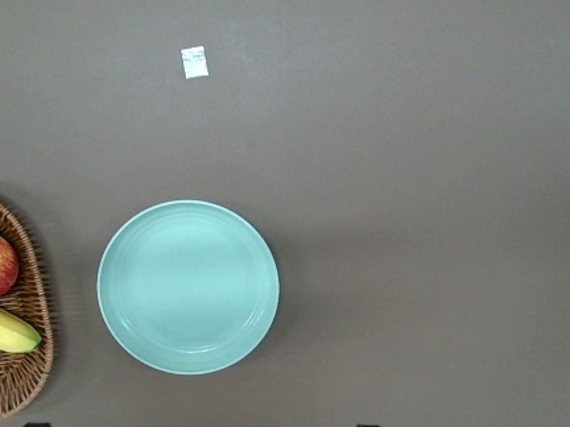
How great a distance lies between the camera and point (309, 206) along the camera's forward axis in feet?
1.871

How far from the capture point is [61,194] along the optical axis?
0.541m

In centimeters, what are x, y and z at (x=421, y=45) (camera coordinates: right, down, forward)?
(14.1, -17.4, 55.6)

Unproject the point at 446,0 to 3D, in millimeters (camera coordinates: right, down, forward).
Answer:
(164, -217, 551)

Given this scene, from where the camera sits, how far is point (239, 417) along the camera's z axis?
0.600m

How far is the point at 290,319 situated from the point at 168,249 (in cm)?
16.2

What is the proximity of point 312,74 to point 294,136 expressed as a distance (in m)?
0.066

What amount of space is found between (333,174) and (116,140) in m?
0.236

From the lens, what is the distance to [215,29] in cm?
53.2

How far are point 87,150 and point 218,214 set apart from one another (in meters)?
0.156

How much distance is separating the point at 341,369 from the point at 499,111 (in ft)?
1.103

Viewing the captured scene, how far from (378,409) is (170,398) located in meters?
0.249

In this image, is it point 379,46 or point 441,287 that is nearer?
point 379,46

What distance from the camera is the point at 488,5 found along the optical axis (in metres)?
0.556

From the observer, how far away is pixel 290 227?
1.875 feet

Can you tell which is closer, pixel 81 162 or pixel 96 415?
pixel 81 162

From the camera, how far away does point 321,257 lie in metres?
0.580

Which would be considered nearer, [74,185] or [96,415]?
[74,185]

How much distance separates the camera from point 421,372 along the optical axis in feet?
2.007

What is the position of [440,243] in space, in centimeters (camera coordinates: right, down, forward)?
(17.3, 3.4, 59.1)

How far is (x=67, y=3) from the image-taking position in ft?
1.687
